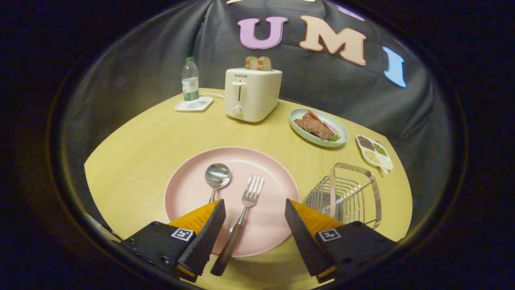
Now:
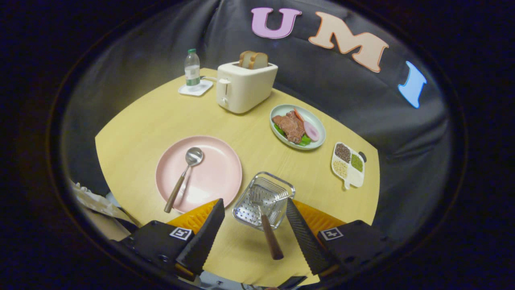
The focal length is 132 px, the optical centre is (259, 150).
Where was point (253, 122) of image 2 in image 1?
[273, 129]
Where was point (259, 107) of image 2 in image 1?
[272, 115]
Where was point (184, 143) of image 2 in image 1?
[200, 159]
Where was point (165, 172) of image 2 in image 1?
[178, 199]
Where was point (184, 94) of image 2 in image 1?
[183, 110]
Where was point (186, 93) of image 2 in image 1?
[186, 109]
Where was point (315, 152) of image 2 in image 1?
[344, 147]
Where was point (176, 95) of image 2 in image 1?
[173, 113]
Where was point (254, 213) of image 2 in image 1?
hidden
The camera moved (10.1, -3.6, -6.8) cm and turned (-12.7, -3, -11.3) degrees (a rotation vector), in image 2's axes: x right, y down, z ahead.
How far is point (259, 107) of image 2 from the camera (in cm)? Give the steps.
In image 1: (272, 115)
Lens distortion: too large to triangulate
Depth ≈ 47.0 cm
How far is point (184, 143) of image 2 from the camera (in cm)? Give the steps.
In image 1: (200, 159)
Lens distortion: too large to triangulate
Depth ≈ 30.0 cm
